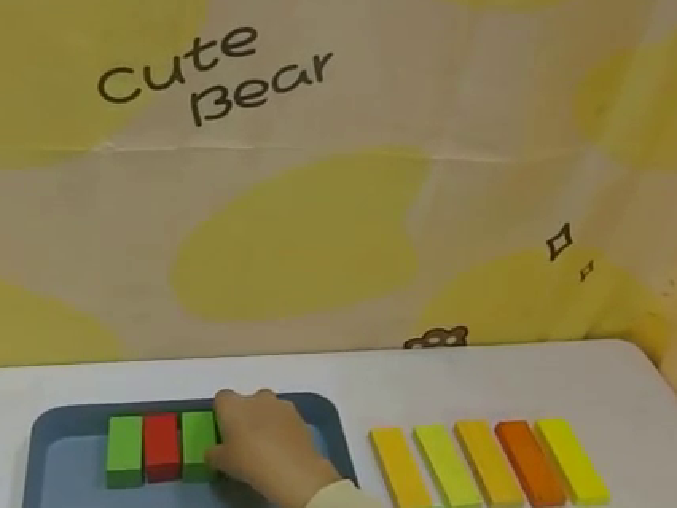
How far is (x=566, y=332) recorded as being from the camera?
2.886ft

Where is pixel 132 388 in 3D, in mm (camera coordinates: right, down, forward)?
(-203, 147, 724)

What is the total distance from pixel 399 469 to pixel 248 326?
20.6 centimetres

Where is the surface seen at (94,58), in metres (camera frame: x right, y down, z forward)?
(-0.182, -0.162, 0.538)

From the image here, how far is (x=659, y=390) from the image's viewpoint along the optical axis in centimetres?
83.4

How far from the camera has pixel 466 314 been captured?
0.816 m

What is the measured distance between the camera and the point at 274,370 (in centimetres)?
80.3

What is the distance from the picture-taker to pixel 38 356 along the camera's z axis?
72.5cm

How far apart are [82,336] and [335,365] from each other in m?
0.268

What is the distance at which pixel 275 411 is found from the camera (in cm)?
59.4

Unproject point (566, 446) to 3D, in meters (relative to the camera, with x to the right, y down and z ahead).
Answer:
(0.207, 0.198, 0.739)

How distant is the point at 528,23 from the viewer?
616mm

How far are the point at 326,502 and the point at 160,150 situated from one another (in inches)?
12.73

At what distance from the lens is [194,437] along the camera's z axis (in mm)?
660

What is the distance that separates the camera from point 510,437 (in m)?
0.738

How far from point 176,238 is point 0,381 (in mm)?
254

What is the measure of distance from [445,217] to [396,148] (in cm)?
10.2

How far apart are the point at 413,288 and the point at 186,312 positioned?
22.8 cm
